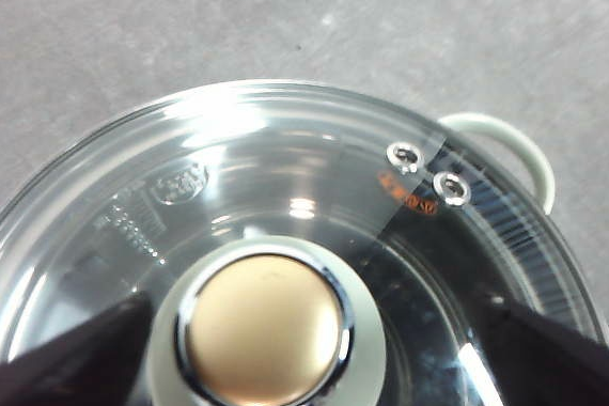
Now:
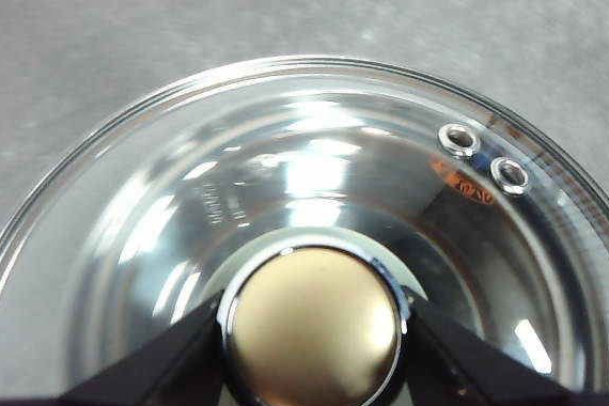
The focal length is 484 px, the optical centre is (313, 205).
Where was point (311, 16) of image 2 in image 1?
[264, 1]
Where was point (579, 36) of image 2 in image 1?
[562, 14]
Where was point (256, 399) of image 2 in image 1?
moved
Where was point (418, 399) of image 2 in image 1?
on the gripper
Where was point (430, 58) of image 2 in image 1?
[398, 43]
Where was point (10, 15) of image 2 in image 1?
out of view
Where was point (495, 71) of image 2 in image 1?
[470, 55]
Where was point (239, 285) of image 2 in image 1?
moved
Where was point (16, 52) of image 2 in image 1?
out of view
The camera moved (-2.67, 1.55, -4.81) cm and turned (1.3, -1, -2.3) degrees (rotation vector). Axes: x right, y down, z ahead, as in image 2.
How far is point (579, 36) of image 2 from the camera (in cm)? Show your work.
Match in image 1: (562, 14)
Lens distortion: small
With the camera's turn undone = (562, 14) rotated by (-1.3, 1, 2.3) degrees = (578, 35)
Shift in x = 578 - 579 = -1 px, too small to triangulate
Depth by eye: about 49.7 cm
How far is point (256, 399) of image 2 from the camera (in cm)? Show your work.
Match in image 1: it moved, so can't triangulate
Depth by eye: about 10.5 cm
